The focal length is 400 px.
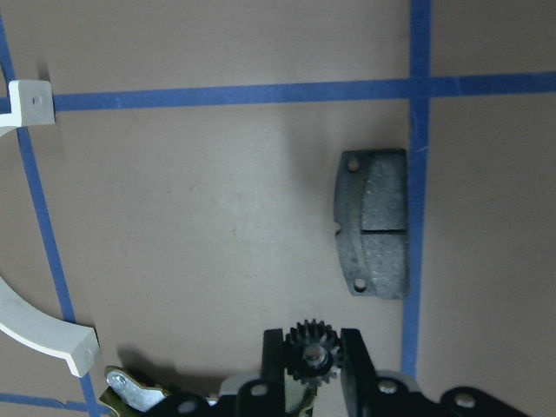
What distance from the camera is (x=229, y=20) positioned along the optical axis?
8.34 inches

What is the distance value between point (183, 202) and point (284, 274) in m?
0.08

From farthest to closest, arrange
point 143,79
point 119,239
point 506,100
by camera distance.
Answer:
point 119,239, point 143,79, point 506,100

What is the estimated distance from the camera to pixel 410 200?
8.90 inches

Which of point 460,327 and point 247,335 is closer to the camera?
point 460,327

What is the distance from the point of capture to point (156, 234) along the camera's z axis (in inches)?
10.25

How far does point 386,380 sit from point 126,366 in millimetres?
246

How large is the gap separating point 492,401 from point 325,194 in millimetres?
146

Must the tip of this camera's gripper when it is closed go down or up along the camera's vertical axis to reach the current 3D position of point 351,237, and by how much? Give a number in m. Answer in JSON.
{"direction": "up", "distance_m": 0.041}

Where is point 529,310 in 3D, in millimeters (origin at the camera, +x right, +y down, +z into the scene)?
(146, 59, 236)

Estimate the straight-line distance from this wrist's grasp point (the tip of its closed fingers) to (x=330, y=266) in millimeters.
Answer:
92

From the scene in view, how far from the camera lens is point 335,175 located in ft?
0.75

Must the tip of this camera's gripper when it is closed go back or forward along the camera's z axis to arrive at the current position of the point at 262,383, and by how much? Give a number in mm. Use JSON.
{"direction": "back", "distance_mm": 46}

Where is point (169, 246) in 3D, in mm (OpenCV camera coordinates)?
(-72, 23, 262)

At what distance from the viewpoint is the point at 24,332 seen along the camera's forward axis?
0.29m

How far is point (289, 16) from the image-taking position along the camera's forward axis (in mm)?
207

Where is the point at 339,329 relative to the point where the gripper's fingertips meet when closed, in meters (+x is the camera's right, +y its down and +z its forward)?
(0.026, 0.020, 0.101)

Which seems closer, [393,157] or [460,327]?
[393,157]

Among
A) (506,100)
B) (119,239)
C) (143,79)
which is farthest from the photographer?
(119,239)

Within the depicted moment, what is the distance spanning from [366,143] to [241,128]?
0.07 metres

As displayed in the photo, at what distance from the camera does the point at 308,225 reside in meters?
0.24

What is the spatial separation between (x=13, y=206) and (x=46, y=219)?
2.5 cm

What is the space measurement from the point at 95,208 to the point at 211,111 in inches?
4.05

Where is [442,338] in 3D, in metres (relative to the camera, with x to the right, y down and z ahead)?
(0.101, 0.080, 0.251)

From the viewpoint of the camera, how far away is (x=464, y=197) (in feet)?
0.73

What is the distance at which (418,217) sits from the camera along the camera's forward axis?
9.00 inches

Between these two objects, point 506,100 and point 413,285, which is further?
point 413,285
